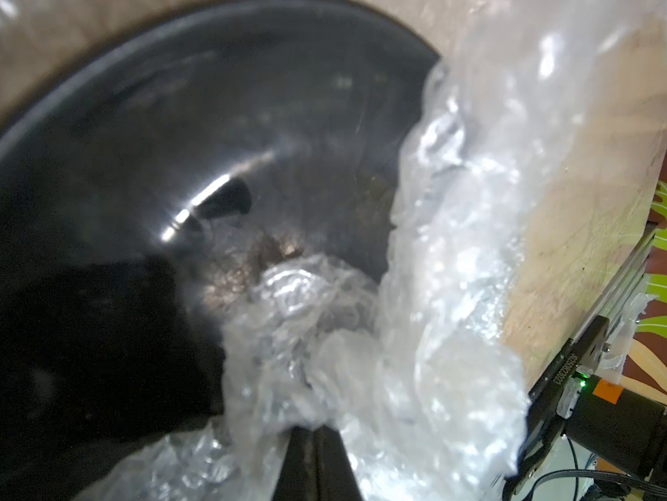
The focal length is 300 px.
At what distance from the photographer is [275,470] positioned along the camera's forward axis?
8.6 centimetres

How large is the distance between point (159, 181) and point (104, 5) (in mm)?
29

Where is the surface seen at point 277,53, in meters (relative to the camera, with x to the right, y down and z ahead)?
(-0.013, -0.042, 0.068)

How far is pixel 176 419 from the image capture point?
8.3 centimetres

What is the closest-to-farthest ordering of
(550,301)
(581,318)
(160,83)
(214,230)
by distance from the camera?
(160,83), (214,230), (550,301), (581,318)

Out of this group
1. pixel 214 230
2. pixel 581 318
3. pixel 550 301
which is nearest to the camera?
pixel 214 230

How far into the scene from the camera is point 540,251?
0.203m

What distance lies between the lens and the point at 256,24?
0.200 feet

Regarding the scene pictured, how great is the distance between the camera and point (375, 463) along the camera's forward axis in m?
0.104

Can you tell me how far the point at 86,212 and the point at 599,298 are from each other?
1.469ft

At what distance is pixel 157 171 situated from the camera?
0.062 meters

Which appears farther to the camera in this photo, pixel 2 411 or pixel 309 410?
pixel 309 410

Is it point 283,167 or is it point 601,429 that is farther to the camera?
point 601,429

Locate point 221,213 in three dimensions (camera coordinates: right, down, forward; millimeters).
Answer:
(-29, -9, 76)

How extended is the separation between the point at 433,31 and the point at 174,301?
4.15 inches

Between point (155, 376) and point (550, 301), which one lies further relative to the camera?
point (550, 301)

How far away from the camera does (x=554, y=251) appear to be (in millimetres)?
220

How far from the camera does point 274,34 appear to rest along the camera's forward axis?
0.212 feet

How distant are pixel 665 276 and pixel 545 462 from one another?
34.7cm

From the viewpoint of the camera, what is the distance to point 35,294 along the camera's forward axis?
0.056m

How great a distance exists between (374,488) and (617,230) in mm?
361

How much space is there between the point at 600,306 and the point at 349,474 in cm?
40.4

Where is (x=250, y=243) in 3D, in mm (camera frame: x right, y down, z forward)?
(-24, -2, 84)
